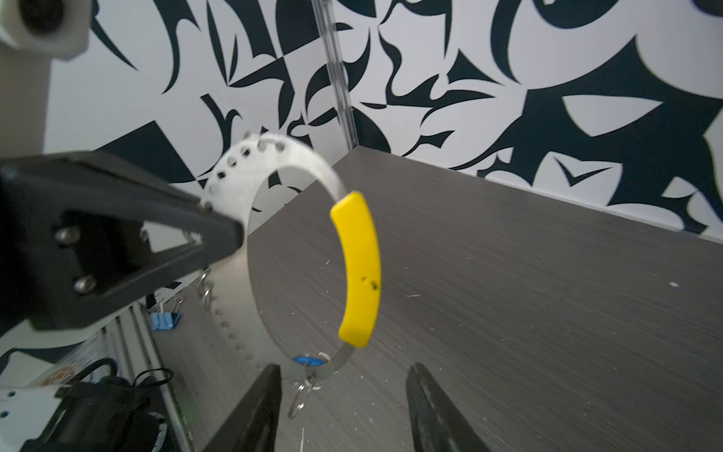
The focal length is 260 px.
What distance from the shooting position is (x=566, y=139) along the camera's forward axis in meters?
0.50

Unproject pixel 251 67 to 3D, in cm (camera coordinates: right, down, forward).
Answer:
(-26.0, -34.6, 58.9)

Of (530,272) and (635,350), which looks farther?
(530,272)

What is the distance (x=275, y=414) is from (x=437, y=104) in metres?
0.67

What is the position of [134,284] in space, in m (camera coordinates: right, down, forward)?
(-0.104, 0.025, 0.111)

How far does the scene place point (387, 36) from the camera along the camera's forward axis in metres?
0.61

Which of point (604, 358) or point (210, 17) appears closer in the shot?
point (604, 358)

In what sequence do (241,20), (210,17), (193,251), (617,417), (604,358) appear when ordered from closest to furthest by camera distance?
1. (193,251)
2. (617,417)
3. (604,358)
4. (210,17)
5. (241,20)

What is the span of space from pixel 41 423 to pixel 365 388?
0.37m

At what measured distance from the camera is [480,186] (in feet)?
2.00

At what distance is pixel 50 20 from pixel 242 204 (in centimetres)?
9.6

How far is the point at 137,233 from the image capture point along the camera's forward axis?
0.425 feet

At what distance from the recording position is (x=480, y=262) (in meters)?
0.47

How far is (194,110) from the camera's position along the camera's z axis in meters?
0.53

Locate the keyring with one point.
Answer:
(273, 155)

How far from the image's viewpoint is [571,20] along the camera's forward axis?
0.41 meters

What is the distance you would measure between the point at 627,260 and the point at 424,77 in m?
0.49

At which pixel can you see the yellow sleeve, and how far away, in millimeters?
[359, 266], 130 millimeters

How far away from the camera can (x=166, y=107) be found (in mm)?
494

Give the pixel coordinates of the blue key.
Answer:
(309, 360)
